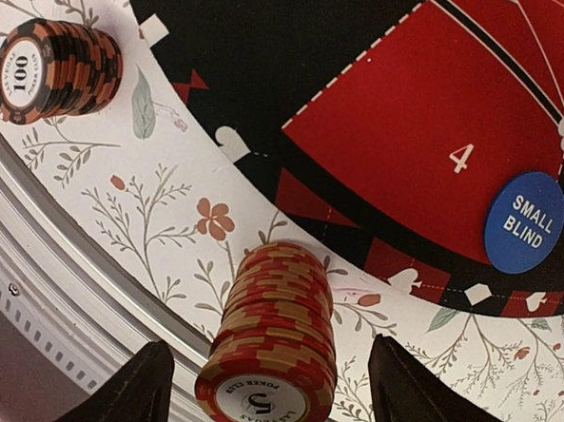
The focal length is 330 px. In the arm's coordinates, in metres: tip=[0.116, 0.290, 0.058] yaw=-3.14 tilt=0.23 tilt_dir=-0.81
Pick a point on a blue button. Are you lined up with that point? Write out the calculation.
Blue button: at (524, 224)
Going straight down, the gripper lands at: (269, 357)
Error right in the image ≈ 0.108 m
Error up in the image ≈ 0.029 m
Image right, in the arm's axes = (cos(yaw), sin(yaw)) = (cos(-3.14), sin(-3.14)) = (-1.000, -0.002)
Image up, in the arm's axes = (-sin(yaw), cos(yaw)) = (0.002, -1.000)
Move = error right × image right + error up × image up = 0.108 × (-1.000, -0.002) + 0.029 × (0.002, -1.000) = (-0.108, -0.029) m
Target = tip + move = (0.116, 0.290) + (-0.108, -0.029) = (0.008, 0.261) m
Length of the move = √((-0.108)² + (-0.029)²) = 0.112 m
Lined up (within 0.02 m)? 0.112 ≥ 0.02, so no
